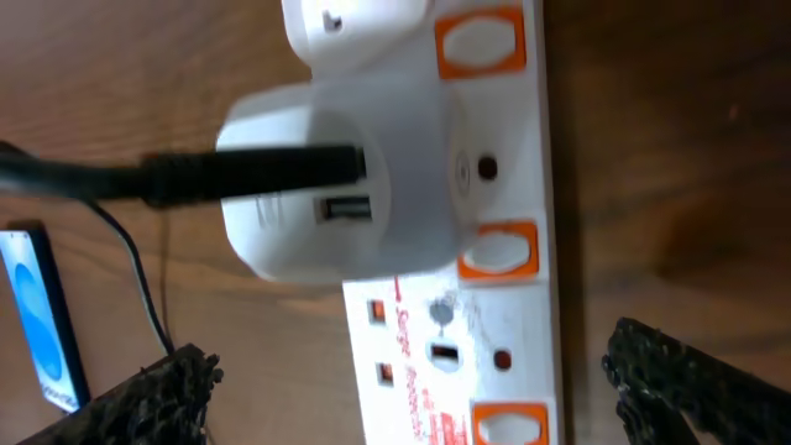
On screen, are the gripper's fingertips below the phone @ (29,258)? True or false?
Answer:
True
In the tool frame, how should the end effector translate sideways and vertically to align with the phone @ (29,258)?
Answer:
Left by 27.8cm and down by 8.1cm
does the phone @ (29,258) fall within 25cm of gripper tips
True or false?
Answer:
False
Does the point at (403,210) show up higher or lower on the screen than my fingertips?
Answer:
Higher
